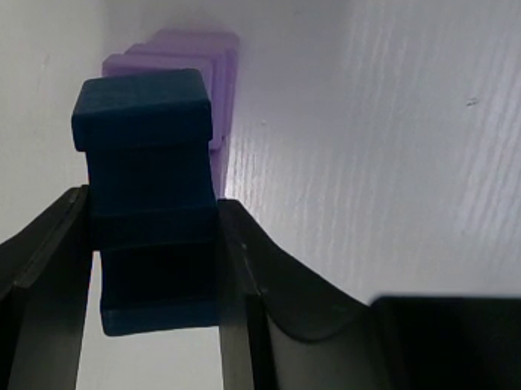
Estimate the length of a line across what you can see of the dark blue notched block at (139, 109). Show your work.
Actual size: about 2.9 cm
Opposite edges: (74, 115), (210, 104)
Size in the image = sqrt((210 - 74)^2 + (115 - 104)^2) = 136 px
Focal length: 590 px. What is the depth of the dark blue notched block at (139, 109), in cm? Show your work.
Distance from the camera = focal length * actual size / size in the image = 590 * 2.9 / 136 = 12.6 cm
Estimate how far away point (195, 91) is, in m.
0.132
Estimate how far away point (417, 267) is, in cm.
23.4
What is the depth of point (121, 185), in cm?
13.3
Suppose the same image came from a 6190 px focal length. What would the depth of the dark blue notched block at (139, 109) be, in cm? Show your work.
Distance from the camera = focal length * actual size / size in the image = 6190 * 2.9 / 136 = 132.0 cm
